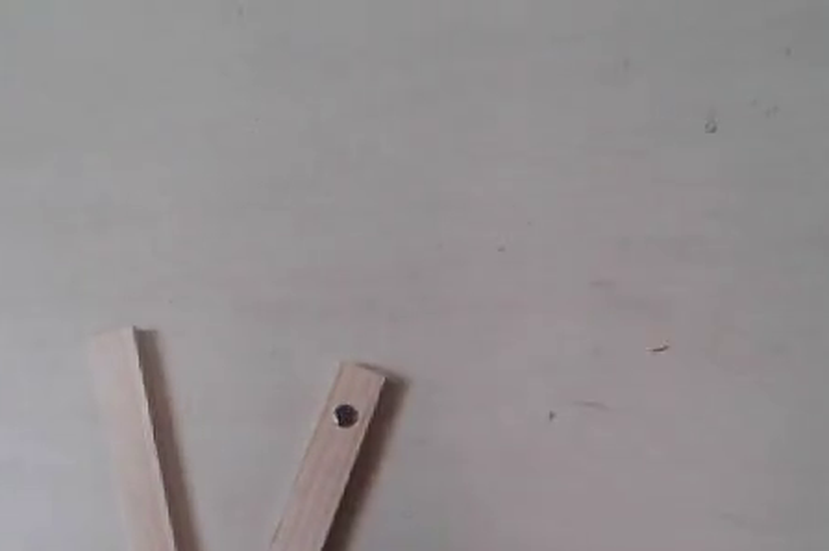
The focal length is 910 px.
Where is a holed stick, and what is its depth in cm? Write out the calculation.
Pixel: (322, 485)
Edge pixels: (294, 482), (341, 500)
Span in pixels = sqrt((341 - 294)^2 + (500 - 482)^2) = 50 px
True span: about 1.8 cm
Depth = focal length * true span / span in pixels = 910 * 1.8 / 50 = 32.8 cm
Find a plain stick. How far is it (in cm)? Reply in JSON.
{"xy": [141, 474], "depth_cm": 33.0}
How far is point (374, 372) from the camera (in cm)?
31.7
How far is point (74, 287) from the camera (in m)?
0.352
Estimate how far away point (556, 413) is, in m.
0.302
